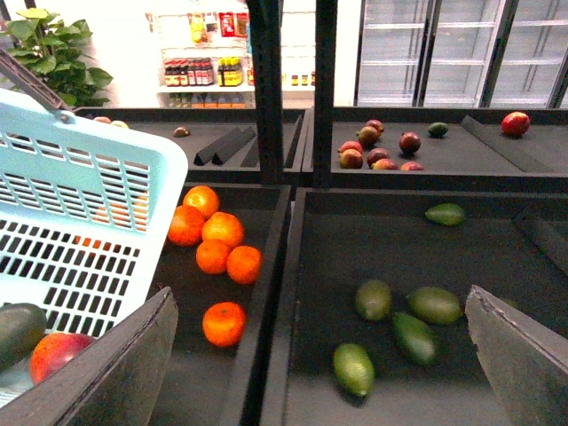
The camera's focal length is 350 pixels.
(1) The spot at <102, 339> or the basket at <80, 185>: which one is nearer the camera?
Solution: spot at <102, 339>
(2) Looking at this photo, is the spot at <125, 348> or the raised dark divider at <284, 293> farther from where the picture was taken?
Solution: raised dark divider at <284, 293>
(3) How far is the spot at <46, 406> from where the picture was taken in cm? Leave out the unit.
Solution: 6.0
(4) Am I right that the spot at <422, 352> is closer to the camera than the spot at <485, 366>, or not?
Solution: nope
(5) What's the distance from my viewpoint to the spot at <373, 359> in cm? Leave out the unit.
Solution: 57.2
